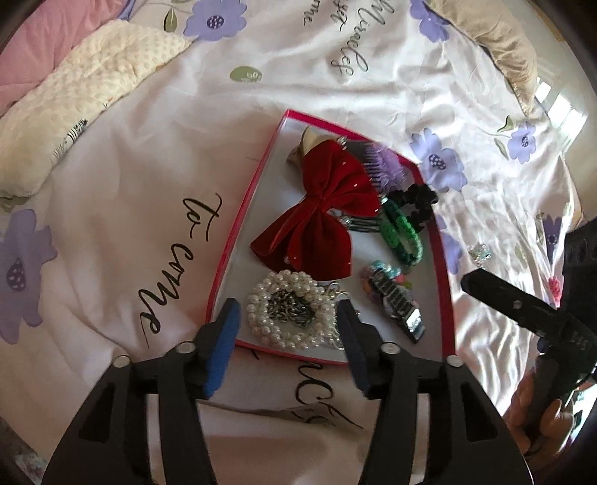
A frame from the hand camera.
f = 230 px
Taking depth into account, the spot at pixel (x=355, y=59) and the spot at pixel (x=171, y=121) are 368 millimetres apart.
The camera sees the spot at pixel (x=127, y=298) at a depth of 126 millimetres.
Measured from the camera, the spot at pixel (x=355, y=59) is 333 millimetres away.
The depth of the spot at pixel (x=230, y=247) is 150 millimetres.
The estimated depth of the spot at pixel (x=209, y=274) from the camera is 163 millimetres.
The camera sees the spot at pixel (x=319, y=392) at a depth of 116 millimetres.
